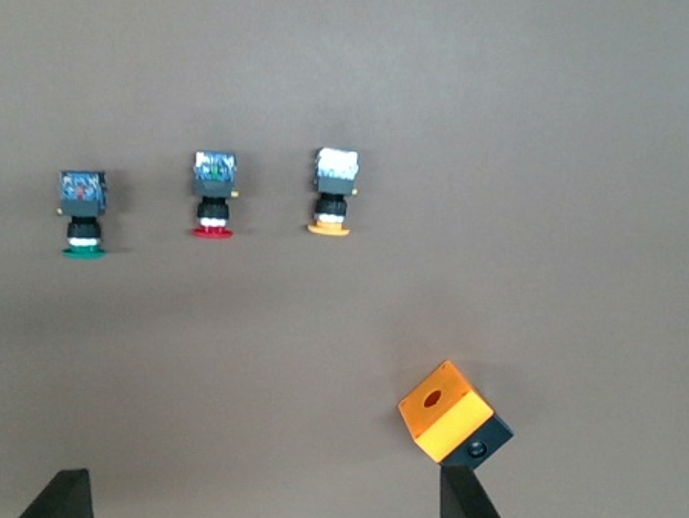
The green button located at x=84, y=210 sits 19.9 inches from the camera.
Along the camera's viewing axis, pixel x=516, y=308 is 24.1 inches out.
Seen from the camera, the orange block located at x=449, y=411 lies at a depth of 21.6 inches.
